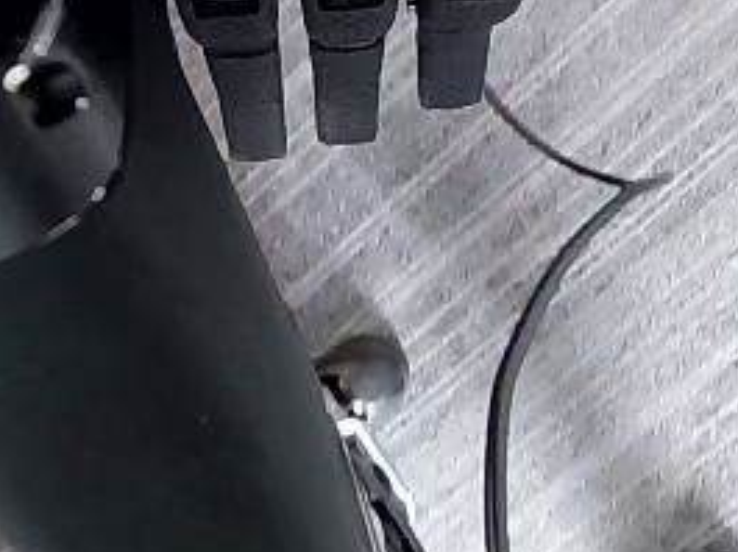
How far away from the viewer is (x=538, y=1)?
1.930ft

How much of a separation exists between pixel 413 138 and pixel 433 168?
1.00 inches

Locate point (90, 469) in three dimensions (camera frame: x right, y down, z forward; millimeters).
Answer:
(-25, 17, 72)

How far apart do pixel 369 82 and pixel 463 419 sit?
465 millimetres

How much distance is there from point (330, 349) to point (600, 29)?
288mm

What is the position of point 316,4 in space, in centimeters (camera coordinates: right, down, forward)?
(-0.9, -4.7, 14.4)

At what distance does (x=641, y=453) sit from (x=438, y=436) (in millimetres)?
142

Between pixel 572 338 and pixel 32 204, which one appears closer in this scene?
pixel 32 204

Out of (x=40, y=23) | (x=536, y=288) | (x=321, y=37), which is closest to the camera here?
(x=40, y=23)

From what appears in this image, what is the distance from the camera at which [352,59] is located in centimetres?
16.9

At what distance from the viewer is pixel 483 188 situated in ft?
1.963

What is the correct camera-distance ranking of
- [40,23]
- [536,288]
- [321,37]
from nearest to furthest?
[40,23] → [321,37] → [536,288]

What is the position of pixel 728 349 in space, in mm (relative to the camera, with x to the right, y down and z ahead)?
(247, 50, 625)

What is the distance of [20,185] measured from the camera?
0.187 ft

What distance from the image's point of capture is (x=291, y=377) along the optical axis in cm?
8.5

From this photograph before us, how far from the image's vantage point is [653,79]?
59.8cm

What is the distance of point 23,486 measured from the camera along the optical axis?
0.238 ft

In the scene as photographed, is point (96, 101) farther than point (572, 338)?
No

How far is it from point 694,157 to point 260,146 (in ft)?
1.608

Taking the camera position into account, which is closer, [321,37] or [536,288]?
[321,37]

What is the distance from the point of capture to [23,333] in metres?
0.063

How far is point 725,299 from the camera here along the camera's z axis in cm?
62.0

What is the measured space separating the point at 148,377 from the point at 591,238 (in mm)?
566
